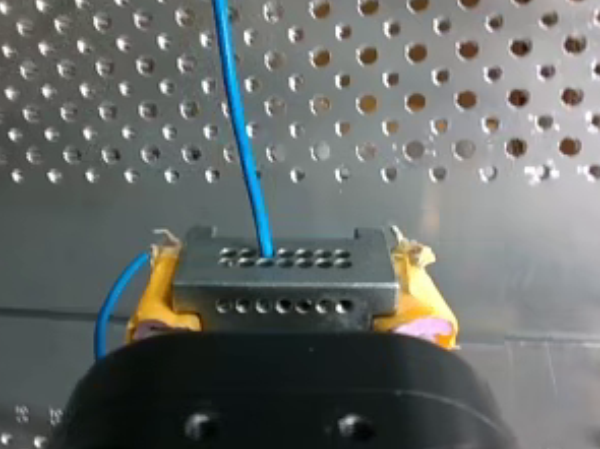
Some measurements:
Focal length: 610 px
Of the connector at (281,287) and the surface at (19,441), the more remote from the camera is the surface at (19,441).
Checking the perforated table at (487,74) against the surface at (72,378), the farther from the camera turns out to be the surface at (72,378).
A straight line from the connector at (281,287) to the perforated table at (487,74) would be 17.4 cm long.
From the look of it, the surface at (265,63) is 26.7 cm from the camera.
